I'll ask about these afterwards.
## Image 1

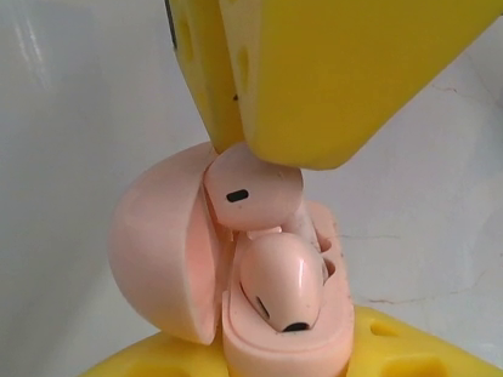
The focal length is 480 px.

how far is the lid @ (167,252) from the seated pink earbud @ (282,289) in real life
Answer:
roughly 0.7 in
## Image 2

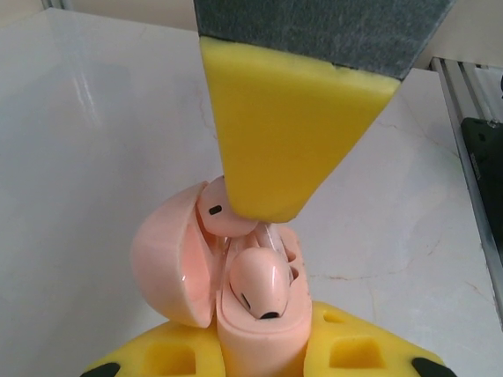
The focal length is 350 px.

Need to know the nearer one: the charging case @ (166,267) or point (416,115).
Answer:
the charging case @ (166,267)
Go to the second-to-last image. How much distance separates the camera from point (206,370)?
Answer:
roughly 2.7 in
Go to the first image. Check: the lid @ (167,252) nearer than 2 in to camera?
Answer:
no
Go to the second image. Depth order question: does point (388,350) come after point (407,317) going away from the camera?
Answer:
no
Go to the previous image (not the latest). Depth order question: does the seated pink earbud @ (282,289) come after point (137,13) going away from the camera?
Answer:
no
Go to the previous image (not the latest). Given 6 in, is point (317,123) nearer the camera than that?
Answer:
yes
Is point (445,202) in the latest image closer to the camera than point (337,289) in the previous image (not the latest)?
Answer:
no
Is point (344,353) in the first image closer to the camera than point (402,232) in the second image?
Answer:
yes
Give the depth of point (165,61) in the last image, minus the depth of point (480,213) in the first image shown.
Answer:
8.3 in
